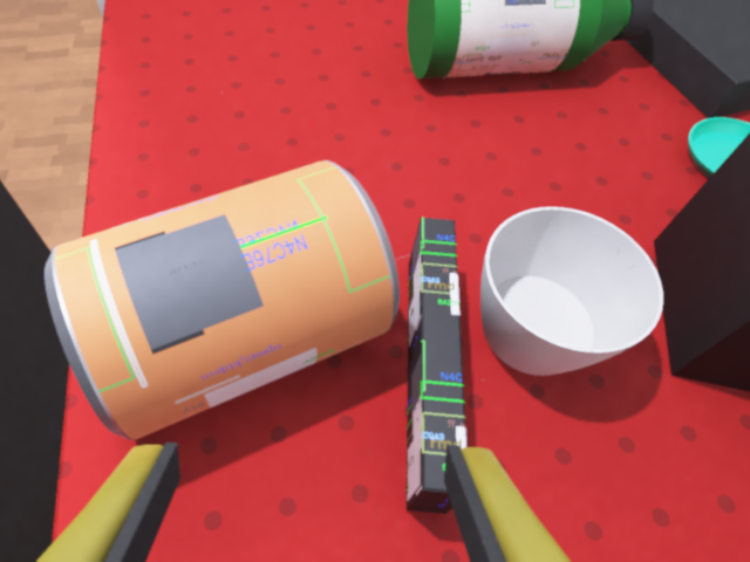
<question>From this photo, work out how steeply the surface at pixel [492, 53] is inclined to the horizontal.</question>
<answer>87°.</answer>
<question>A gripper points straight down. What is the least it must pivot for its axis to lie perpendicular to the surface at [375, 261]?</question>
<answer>45°.</answer>
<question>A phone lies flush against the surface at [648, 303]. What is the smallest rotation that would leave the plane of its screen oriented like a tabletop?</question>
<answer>83°.</answer>
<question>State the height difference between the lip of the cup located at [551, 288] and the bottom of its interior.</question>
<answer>3.8 centimeters.</answer>
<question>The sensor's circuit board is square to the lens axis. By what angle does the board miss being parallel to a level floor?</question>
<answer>33°.</answer>
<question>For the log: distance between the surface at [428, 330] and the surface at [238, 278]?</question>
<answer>7.5 centimeters.</answer>
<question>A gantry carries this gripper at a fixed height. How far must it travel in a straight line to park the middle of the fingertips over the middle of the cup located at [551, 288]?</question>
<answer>13.2 centimeters.</answer>
